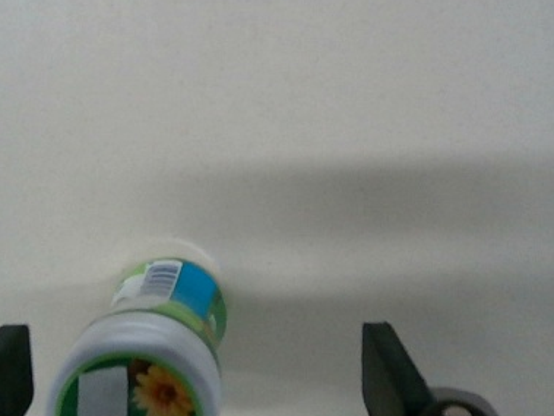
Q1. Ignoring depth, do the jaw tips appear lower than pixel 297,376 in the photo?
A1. no

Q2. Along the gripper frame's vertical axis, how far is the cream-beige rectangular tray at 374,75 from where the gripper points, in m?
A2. up 0.067

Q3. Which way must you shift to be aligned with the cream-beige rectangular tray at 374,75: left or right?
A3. right

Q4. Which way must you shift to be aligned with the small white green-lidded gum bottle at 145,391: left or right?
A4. left

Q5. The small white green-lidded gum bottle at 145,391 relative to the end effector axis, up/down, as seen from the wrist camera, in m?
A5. down 0.029

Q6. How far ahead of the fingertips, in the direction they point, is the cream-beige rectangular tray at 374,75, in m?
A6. 0.099

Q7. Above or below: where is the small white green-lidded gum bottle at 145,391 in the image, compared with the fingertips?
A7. below

